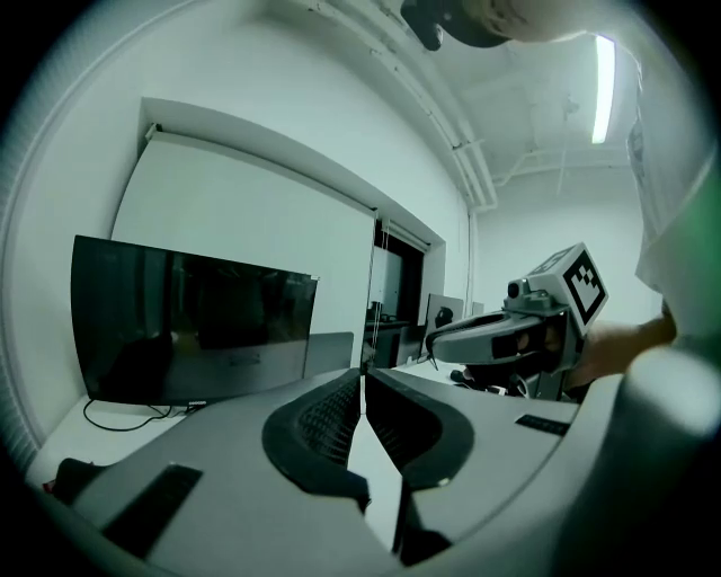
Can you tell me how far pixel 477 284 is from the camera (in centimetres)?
257.4

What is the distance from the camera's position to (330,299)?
93.2cm

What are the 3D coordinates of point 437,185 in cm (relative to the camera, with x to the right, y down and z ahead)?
(81.5, -109.9, 157.1)

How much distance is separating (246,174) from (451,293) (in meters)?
2.077

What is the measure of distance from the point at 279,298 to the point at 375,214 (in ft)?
3.148

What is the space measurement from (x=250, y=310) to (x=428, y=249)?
5.960 feet

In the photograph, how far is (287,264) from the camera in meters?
0.757

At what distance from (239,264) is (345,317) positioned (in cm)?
73.0

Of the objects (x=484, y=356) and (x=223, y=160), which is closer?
(x=484, y=356)

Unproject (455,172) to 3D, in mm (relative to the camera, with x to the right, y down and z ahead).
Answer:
(1298, -1587, 1907)

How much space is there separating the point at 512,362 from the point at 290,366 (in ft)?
1.727

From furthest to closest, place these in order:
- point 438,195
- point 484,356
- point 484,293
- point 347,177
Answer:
1. point 484,293
2. point 438,195
3. point 347,177
4. point 484,356

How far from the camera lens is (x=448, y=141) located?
137.8 centimetres

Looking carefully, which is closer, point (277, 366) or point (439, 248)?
point (277, 366)

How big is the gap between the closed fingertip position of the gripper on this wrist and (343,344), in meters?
0.627

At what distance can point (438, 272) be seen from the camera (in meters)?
1.721

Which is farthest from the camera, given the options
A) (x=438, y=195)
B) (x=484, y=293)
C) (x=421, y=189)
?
(x=484, y=293)

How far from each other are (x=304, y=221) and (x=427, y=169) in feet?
4.572

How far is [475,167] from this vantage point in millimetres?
1708

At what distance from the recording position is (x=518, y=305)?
150mm

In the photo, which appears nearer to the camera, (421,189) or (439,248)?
(421,189)

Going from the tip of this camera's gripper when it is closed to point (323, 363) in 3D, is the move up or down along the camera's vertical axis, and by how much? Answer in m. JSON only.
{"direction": "down", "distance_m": 0.251}

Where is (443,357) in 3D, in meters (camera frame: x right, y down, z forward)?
(0.072, 0.062, 0.135)

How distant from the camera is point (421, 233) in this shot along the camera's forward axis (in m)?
1.528

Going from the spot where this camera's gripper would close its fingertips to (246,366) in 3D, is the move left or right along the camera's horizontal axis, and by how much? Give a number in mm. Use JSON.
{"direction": "left", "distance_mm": 312}

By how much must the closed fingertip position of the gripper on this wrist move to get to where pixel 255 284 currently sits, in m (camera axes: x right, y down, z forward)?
(-0.269, -0.062, 0.269)

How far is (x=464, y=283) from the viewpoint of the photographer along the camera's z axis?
7.535 feet
